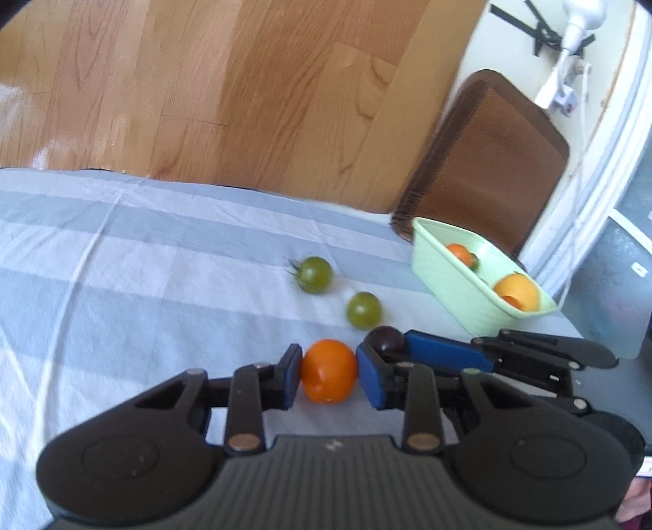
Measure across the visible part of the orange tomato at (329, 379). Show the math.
True size ≈ 3.3 cm
Endpoints: (329, 338), (329, 404)
Apparent size = 404 - 338 = 66 px
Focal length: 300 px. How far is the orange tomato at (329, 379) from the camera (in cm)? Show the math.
Depth = focal length · true size / apparent size = 300 · 3.3 / 66 = 15.0 cm
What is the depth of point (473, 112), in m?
0.36
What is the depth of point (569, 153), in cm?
46.1
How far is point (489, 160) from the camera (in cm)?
42.8
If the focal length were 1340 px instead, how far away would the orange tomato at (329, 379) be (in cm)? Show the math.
Depth = focal length · true size / apparent size = 1340 · 3.3 / 66 = 67.0 cm
